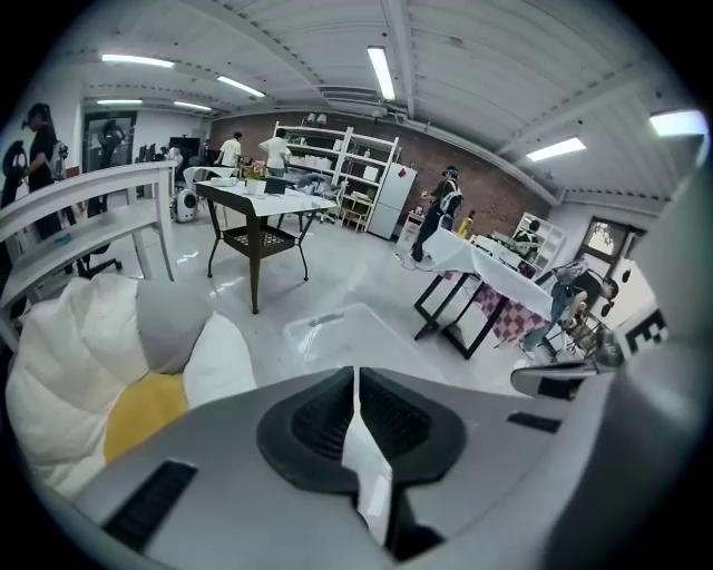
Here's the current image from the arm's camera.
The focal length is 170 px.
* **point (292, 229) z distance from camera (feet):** 7.9
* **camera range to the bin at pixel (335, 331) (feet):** 2.7
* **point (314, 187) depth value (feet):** 6.9
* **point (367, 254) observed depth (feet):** 8.0
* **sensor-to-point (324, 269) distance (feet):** 5.5
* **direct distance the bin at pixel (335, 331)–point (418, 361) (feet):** 1.3
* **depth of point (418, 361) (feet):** 2.2
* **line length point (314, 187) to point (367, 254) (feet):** 4.0
